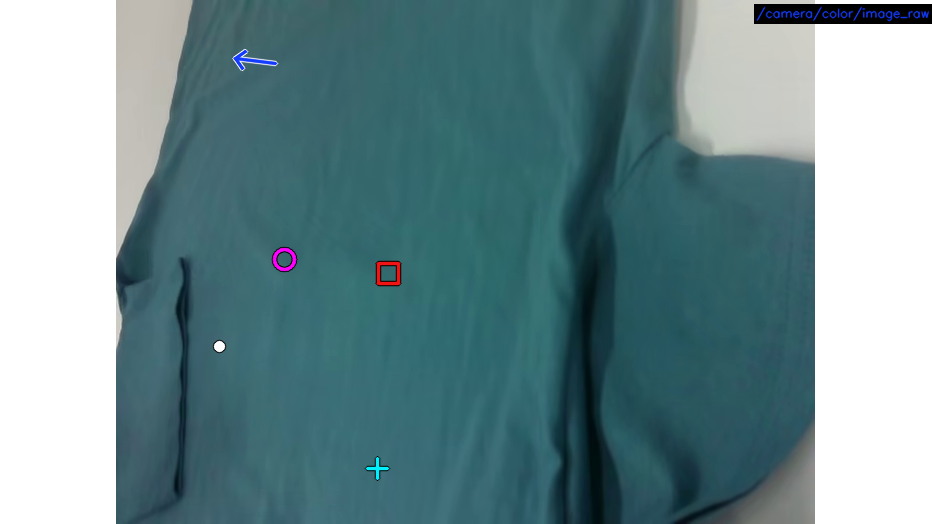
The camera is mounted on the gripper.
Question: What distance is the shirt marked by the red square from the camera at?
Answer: 0.351m

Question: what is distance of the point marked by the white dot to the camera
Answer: 0.453m

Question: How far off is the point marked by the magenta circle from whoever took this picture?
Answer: 0.428m

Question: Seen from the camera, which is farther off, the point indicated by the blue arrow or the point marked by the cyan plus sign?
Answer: The point indicated by the blue arrow

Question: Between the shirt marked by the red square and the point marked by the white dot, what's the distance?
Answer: 0.170m

